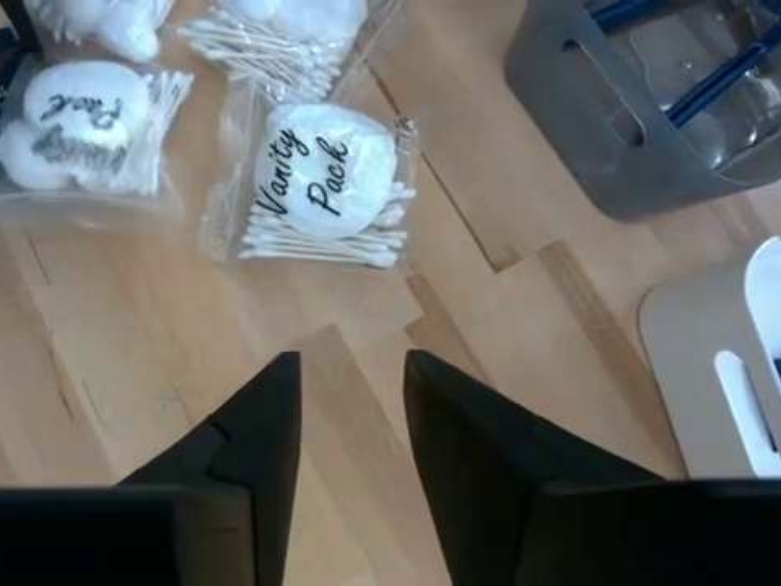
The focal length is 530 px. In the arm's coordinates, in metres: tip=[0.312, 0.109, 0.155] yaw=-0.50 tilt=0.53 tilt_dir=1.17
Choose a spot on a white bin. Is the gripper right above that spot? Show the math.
White bin: at (741, 316)
Spot straight below the gripper: (353, 380)
Error right in the picture ≈ 0.147 m
Error up in the picture ≈ 0.025 m
Picture right, in the arm's axes = (cos(yaw), sin(yaw)) = (cos(-0.50), sin(-0.50)) = (0.878, -0.479)
Picture up, in the arm's axes = (-sin(yaw), cos(yaw)) = (0.479, 0.878)
Move = error right · picture right + error up · picture up = 0.147 · (0.878, -0.479) + 0.025 · (0.479, 0.878) = (0.141, -0.048) m
Target = tip + move = (0.312, 0.109) + (0.141, -0.048) = (0.453, 0.061) m
Distance to move = √(0.141² + (-0.048)²) = 0.149 m
Lined up (within 0.02 m)? 0.149 ≥ 0.02, so no
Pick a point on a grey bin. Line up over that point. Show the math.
Grey bin: at (596, 83)
Spot straight below the gripper: (353, 380)
Error right in the picture ≈ 0.107 m
Error up in the picture ≈ 0.129 m
Picture right, in the arm's axes = (cos(yaw), sin(yaw)) = (cos(-0.50), sin(-0.50)) = (0.878, -0.479)
Picture up, in the arm's axes = (-sin(yaw), cos(yaw)) = (0.479, 0.878)
Move = error right · picture right + error up · picture up = 0.107 · (0.878, -0.479) + 0.129 · (0.479, 0.878) = (0.156, 0.062) m
Target = tip + move = (0.312, 0.109) + (0.156, 0.062) = (0.468, 0.171) m
Distance to move = √(0.156² + 0.062²) = 0.168 m
Lined up to begin with (within 0.02 m)? 0.168 ≥ 0.02, so no
